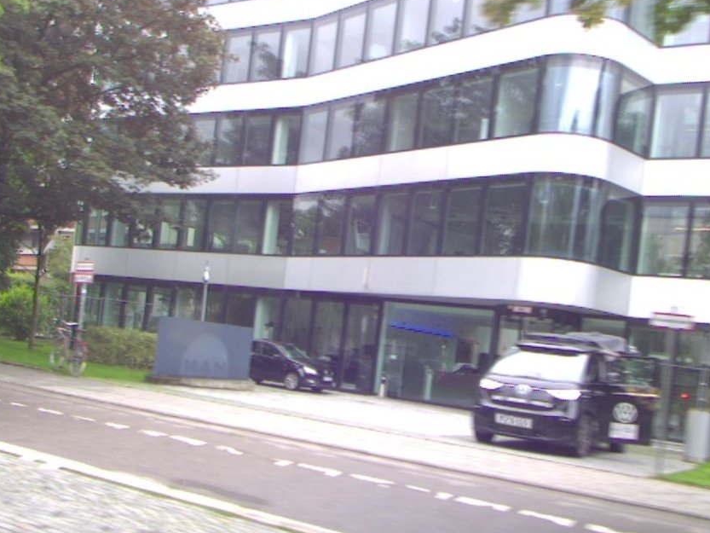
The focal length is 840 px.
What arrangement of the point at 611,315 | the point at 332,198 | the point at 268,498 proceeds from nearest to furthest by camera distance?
the point at 268,498, the point at 611,315, the point at 332,198

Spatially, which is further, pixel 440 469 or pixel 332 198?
pixel 332 198

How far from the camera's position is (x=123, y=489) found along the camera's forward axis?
796cm

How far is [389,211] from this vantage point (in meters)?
28.3

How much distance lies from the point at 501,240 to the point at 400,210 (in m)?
4.16

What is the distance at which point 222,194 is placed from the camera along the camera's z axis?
33.2m

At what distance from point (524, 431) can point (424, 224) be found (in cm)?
1715

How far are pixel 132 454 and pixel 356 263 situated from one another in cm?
1908

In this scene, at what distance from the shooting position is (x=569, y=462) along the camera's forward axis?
1228cm

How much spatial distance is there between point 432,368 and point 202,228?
16833 mm

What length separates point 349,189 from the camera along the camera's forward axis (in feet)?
95.6

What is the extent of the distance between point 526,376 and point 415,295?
12.4 m

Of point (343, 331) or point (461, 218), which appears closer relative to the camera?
point (461, 218)

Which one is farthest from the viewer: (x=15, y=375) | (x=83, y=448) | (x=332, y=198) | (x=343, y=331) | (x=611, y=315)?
(x=343, y=331)

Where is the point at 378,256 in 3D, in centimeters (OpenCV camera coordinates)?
(78, -30, 2773)

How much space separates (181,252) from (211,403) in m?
19.4

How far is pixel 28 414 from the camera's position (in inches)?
467

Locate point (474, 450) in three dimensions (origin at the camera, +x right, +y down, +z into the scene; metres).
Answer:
(1.82, 2.69, 12.58)

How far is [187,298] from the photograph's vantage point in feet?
114

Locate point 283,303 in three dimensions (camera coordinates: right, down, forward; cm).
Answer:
(-262, 131, 3107)

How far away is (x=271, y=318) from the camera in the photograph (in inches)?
1286

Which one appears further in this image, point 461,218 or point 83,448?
point 461,218

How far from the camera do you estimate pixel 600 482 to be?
34.8 feet
